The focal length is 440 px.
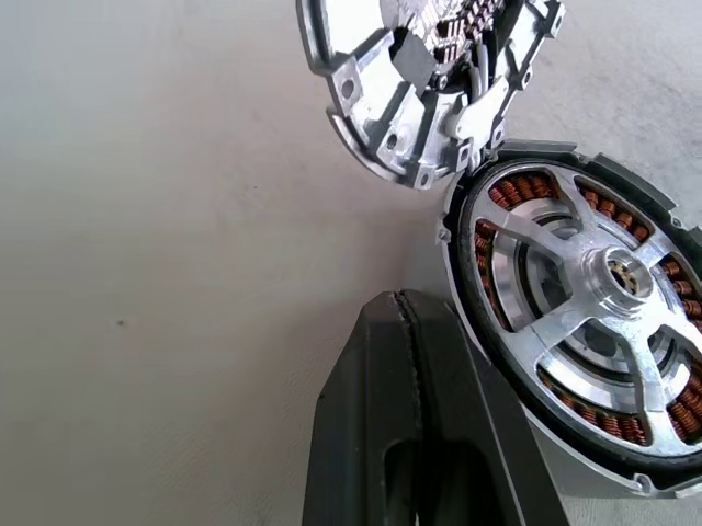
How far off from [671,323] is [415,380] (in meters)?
0.076

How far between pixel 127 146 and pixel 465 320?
0.106 m

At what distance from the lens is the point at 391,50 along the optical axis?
79 mm

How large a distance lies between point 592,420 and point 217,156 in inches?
4.73

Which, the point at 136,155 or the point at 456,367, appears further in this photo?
the point at 136,155

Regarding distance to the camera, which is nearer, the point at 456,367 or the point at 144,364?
the point at 456,367

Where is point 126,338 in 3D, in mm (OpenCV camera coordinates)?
(-52, 17, 99)

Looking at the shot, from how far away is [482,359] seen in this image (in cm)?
7.1

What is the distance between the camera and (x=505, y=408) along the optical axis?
6.2 cm

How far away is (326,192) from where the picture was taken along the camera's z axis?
0.133 m

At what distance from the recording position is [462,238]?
10.2 cm

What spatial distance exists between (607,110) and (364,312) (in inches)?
7.48

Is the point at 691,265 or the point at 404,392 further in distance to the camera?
the point at 691,265

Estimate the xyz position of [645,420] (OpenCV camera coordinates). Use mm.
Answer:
(62, 33, 90)

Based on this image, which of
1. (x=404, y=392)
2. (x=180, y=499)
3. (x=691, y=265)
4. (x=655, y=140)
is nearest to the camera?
(x=404, y=392)

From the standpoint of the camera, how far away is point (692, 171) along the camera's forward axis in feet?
0.669

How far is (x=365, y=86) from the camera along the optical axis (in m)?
0.077

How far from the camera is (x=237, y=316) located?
4.21 inches

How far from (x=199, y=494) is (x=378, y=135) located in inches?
3.16

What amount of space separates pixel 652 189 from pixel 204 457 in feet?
0.470

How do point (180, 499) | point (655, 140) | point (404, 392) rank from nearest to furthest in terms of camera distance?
point (404, 392), point (180, 499), point (655, 140)

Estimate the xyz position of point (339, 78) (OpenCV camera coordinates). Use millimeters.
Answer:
(-2, -31, 70)

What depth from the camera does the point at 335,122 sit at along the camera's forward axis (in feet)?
0.250
